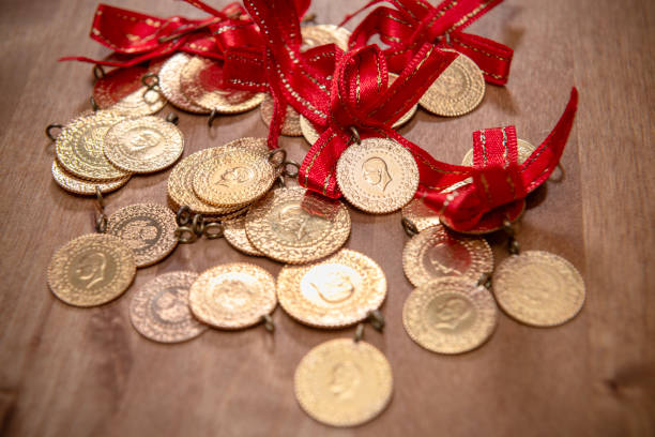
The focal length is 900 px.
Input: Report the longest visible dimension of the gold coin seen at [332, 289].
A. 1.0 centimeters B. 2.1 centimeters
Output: B
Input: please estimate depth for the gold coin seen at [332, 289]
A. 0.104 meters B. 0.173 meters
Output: B
